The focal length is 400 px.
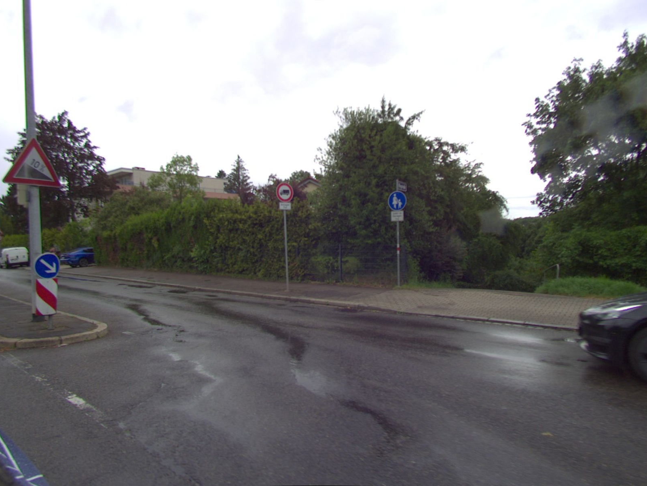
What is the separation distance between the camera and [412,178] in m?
14.0

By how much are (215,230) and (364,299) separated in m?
9.61

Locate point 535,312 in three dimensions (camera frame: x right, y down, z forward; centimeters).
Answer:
(446, 142, 850)

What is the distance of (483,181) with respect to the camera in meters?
29.6

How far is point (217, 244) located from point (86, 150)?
1281 inches

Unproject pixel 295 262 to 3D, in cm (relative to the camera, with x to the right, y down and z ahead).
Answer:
(-101, 68, 1467)

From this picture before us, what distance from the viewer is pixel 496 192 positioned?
2739cm

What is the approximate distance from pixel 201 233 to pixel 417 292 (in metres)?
11.0

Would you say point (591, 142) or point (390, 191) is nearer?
point (390, 191)

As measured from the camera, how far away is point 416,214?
1539 cm

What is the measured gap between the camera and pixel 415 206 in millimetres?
14625

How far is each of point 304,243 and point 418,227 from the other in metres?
4.71

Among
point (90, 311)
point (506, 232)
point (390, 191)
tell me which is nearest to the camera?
point (90, 311)

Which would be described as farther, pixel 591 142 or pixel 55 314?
pixel 591 142

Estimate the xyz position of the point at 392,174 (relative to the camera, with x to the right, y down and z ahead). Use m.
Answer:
(2.32, -2.23, 13.50)

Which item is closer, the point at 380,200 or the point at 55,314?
the point at 55,314

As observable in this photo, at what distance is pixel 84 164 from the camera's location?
40.4 meters

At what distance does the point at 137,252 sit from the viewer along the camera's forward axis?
23401 mm

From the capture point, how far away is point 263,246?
632 inches

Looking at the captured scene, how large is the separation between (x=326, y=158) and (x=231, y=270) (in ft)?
20.2

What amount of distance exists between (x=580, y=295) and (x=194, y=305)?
1529 centimetres

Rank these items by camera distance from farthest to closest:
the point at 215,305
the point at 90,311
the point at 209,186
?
the point at 209,186
the point at 215,305
the point at 90,311

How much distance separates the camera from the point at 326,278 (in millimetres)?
14588
